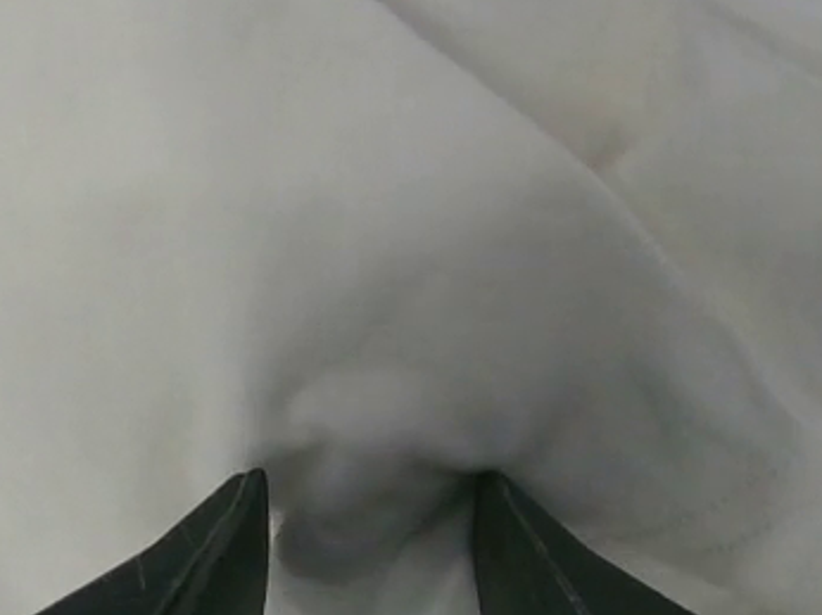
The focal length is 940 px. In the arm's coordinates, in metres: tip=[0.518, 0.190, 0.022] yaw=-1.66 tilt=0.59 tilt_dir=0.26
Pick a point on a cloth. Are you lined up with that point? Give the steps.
Cloth: pixel (81, 155)
Where the gripper would land: (369, 490)
Gap right in the image ≈ -0.046 m
Gap up in the image ≈ 0.051 m
Image right, in the arm's axes = (cos(yaw), sin(yaw)) = (cos(-1.66), sin(-1.66)) = (-0.089, -0.996)
Image up, in the arm's axes = (-sin(yaw), cos(yaw)) = (0.996, -0.089)
Move = gap right × image right + gap up × image up = -0.046 × (-0.089, -0.996) + 0.051 × (0.996, -0.089) = (0.055, 0.041) m
Goal = tip + move = (0.518, 0.190) + (0.055, 0.041) = (0.573, 0.231) m
Distance to move = √(0.055² + 0.041²) = 0.069 m
Lined up (within 0.02 m)? 0.069 ≥ 0.02, so no
